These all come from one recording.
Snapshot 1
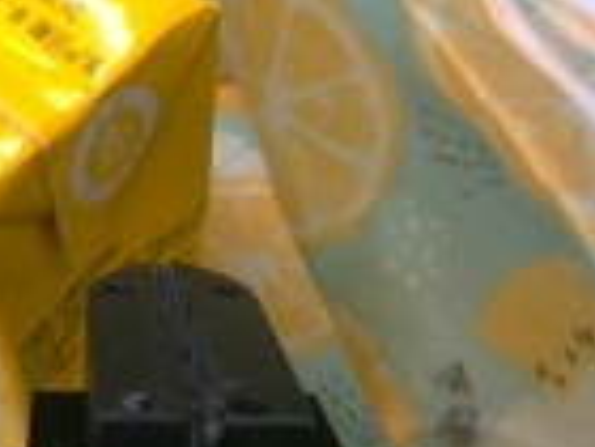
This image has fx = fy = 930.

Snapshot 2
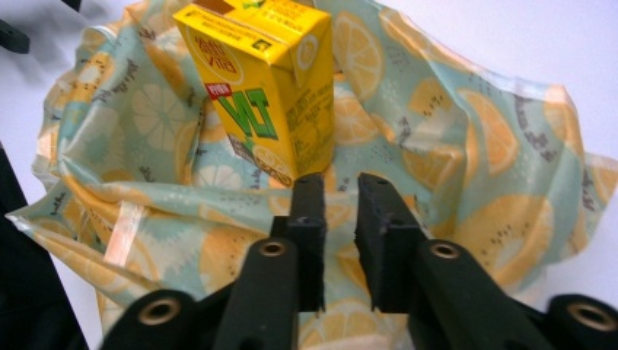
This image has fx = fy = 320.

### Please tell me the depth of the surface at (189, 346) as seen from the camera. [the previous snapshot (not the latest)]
Around 8.6 cm

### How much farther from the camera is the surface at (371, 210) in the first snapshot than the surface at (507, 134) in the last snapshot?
3.1 cm

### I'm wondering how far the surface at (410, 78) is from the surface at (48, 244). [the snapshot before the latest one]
Around 6.1 cm

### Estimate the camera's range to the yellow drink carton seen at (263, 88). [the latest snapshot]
Around 14.2 cm

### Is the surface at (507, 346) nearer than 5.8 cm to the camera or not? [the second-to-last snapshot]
No

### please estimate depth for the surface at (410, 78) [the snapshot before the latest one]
Around 13.2 cm

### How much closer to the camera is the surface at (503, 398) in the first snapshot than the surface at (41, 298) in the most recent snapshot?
12.6 cm

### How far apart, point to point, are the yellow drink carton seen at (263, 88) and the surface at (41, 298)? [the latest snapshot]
Around 27.2 cm

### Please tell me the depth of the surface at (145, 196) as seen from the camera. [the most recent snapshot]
Around 12.5 cm

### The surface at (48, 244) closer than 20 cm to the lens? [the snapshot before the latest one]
Yes

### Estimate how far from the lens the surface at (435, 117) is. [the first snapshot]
Around 13.2 cm

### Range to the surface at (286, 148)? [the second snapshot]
Around 17.2 cm

